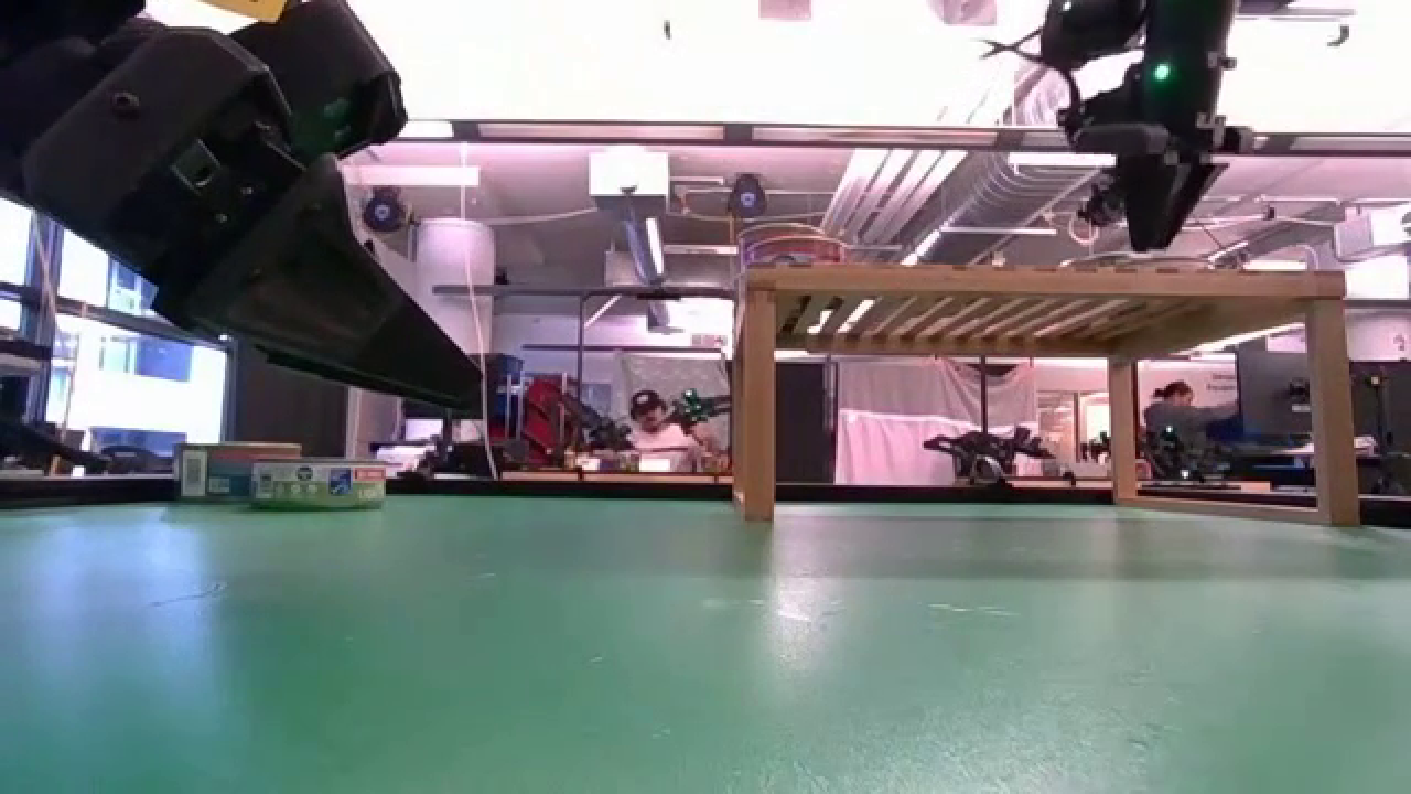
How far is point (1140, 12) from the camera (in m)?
0.572
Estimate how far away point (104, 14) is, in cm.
26.4
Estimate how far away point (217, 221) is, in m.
0.192
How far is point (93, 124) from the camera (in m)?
0.152
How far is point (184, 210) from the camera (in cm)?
20.5
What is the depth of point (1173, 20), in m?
0.531
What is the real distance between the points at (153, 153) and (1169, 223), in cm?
67.8
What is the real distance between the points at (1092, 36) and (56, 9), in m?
0.649
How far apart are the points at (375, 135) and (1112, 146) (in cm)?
49.5
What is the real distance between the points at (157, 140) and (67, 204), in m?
0.022
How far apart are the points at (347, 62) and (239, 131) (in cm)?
4.1
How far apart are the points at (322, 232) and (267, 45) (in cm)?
6.9
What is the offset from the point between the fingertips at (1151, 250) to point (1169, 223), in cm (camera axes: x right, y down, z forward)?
1.3, -2.1, -0.3
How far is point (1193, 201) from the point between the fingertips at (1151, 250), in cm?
4.6
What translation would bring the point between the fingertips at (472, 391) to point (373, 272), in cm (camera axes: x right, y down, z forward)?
-1.8, -3.6, -3.8
